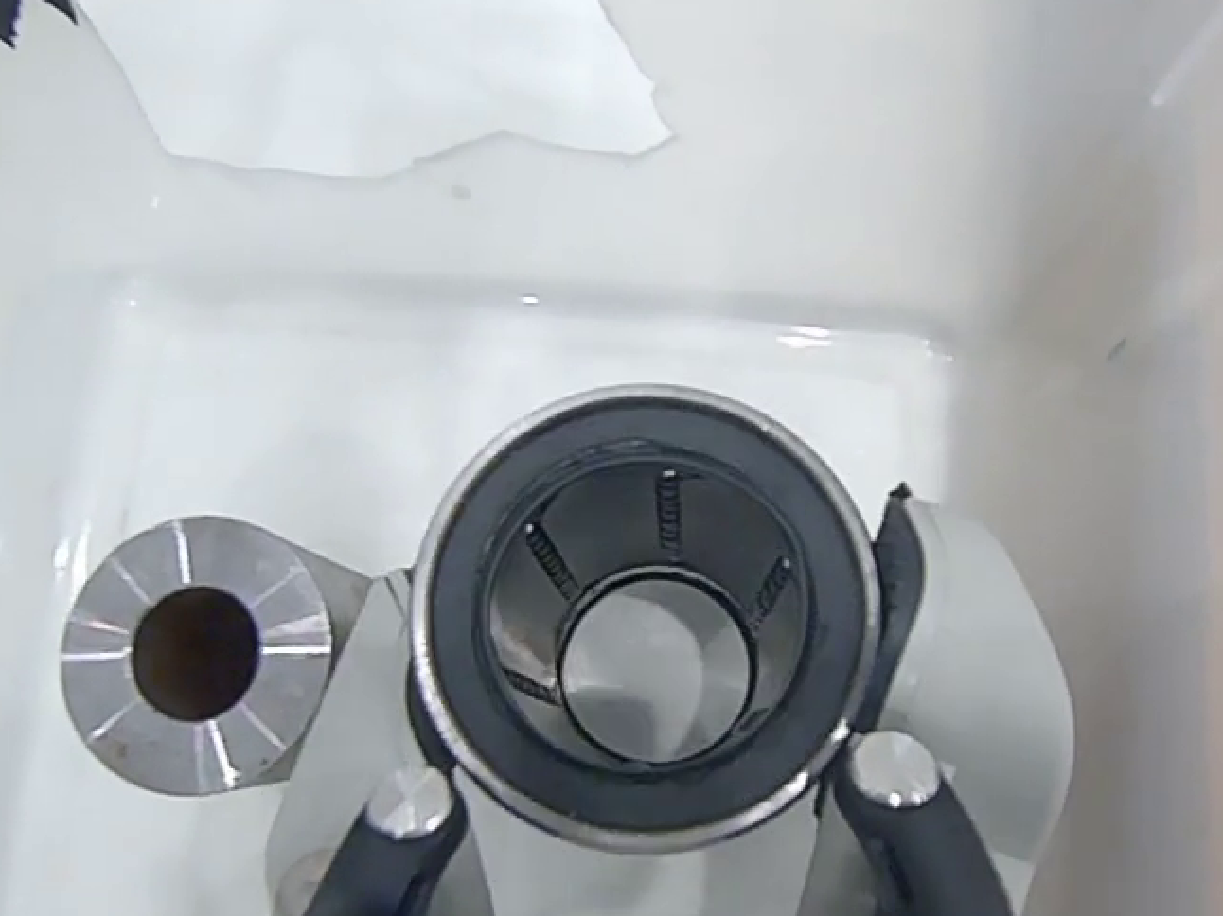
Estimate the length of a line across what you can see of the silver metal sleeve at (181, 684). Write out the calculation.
Actual size ≈ 3.8 cm
Edge pixels: (135, 784), (257, 526)
Size in pixels = sqrt((257 - 135)^2 + (784 - 526)^2) = 285 px
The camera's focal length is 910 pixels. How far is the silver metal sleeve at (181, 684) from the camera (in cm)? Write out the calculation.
Distance = focal length * actual size / size in pixels = 910 * 3.8 / 285 = 12.1 cm
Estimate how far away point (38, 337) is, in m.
0.176
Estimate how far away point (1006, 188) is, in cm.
13.6
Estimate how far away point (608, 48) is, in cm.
11.5
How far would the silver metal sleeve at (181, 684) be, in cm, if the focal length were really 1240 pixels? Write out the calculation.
Distance = focal length * actual size / size in pixels = 1240 * 3.8 / 285 = 16.5 cm
